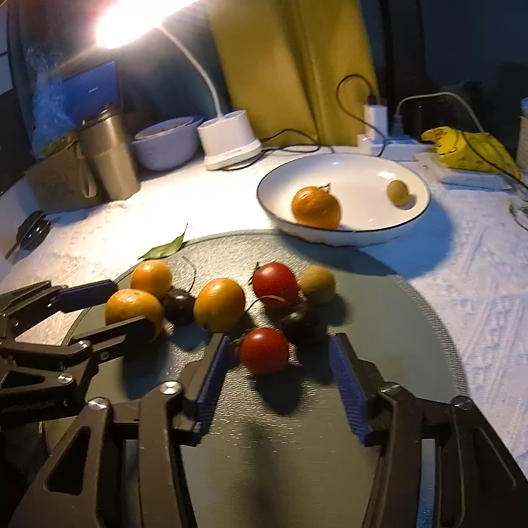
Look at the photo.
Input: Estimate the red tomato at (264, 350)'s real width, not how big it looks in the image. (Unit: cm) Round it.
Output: Looks like 3 cm.
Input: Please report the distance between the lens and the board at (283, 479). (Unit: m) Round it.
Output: I'd say 0.10 m.
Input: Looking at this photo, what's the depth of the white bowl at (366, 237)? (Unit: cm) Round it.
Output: I'd estimate 19 cm.
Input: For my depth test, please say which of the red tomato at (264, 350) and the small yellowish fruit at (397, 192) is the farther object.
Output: the small yellowish fruit
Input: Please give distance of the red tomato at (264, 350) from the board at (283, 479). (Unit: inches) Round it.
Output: Around 3 in, point to point.
